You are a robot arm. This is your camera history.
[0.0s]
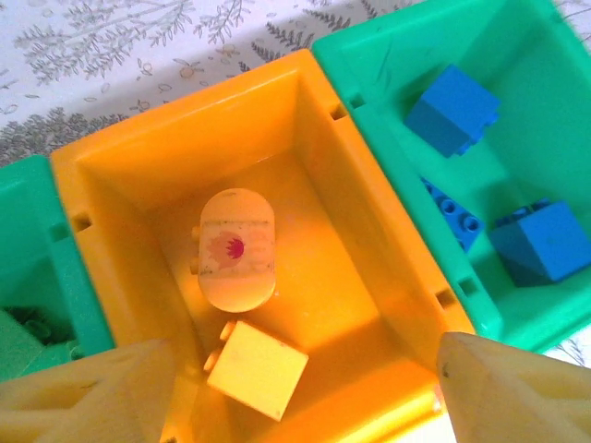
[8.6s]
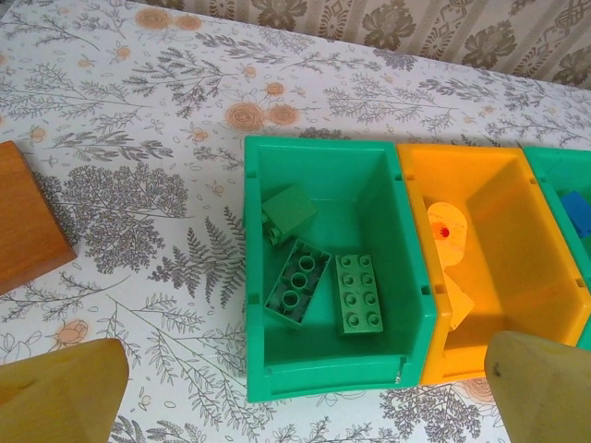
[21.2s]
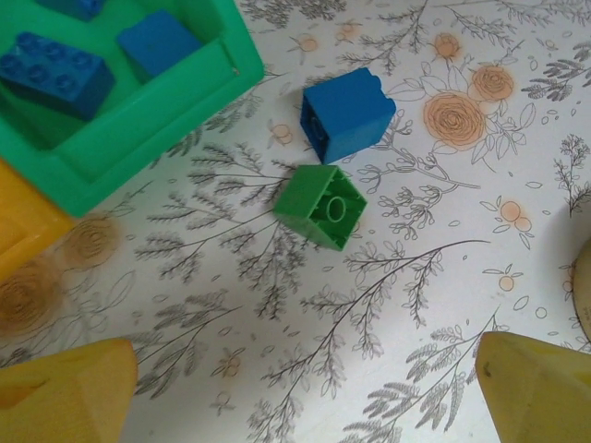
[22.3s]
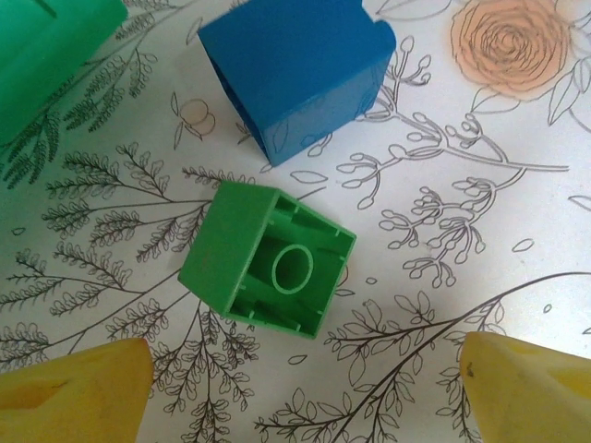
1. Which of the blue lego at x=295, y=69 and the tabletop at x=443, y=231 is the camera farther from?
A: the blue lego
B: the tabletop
B: the tabletop
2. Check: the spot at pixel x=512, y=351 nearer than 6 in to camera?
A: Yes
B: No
A: Yes
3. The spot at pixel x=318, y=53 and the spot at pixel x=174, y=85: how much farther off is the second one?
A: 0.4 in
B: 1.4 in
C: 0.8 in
B: 1.4 in
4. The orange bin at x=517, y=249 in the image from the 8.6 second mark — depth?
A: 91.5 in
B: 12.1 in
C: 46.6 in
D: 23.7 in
B: 12.1 in
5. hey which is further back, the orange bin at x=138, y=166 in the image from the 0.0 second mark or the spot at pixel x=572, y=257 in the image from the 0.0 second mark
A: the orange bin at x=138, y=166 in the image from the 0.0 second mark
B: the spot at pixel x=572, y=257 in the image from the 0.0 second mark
B: the spot at pixel x=572, y=257 in the image from the 0.0 second mark
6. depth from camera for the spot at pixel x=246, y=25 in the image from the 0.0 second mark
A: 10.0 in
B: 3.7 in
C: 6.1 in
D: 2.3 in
A: 10.0 in
